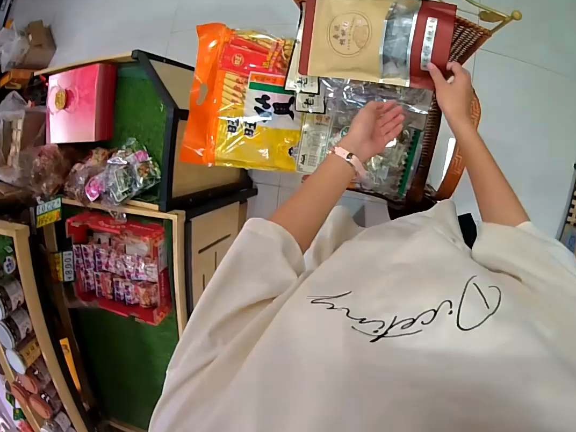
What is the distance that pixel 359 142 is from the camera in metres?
0.49

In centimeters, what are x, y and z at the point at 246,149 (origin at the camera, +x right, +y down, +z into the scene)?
(-11.5, -17.8, 87.0)

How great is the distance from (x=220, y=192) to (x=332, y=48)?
0.83 meters

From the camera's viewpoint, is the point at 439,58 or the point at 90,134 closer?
the point at 439,58

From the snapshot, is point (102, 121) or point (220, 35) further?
point (102, 121)

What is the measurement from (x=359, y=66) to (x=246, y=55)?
1.088ft

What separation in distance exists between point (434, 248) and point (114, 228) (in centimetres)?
90.8

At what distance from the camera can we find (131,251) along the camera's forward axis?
1.05 m

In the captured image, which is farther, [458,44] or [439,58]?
[458,44]

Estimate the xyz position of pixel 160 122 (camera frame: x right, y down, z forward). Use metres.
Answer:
(-0.446, -0.318, 1.039)

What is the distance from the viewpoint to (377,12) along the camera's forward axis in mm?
515

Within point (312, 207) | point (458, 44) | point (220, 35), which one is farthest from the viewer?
point (220, 35)

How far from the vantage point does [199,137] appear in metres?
0.88

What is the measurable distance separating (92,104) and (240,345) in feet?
3.61

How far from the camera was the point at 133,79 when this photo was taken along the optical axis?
103.2 centimetres

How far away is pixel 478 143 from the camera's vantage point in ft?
1.37

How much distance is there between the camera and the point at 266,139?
2.793 ft

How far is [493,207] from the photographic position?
37.8 cm

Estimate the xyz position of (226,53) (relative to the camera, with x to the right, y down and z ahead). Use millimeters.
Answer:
(-174, -416, 770)

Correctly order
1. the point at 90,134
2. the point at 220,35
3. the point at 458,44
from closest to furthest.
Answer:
1. the point at 458,44
2. the point at 220,35
3. the point at 90,134

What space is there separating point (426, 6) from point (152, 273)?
41.04 inches

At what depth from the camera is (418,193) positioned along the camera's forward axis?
1.00 m

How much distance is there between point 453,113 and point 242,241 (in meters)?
0.36
